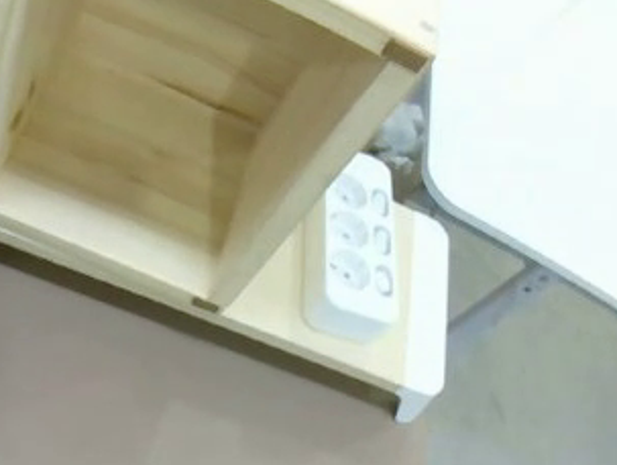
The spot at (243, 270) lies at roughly 51.4 centimeters from the camera.
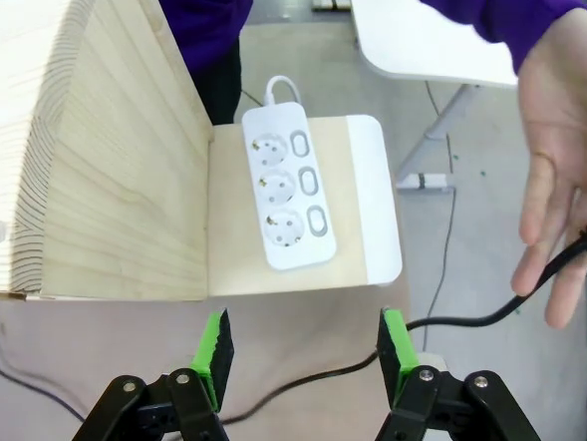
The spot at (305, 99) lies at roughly 150.6 centimeters from the camera.
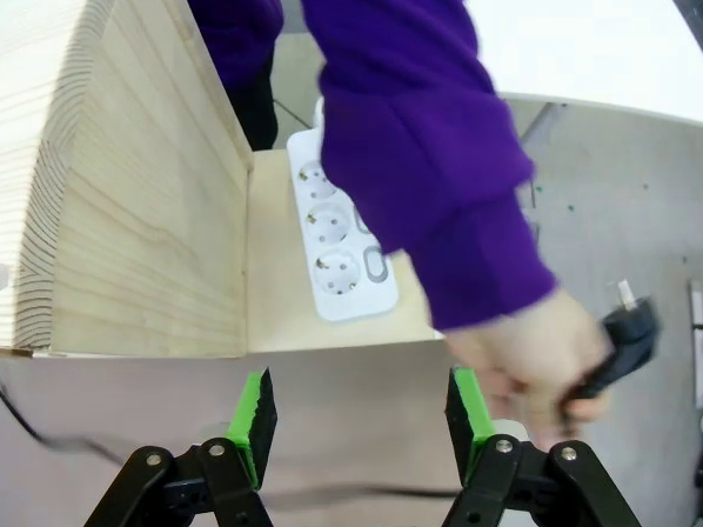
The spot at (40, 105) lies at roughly 10.2 centimeters from the camera.
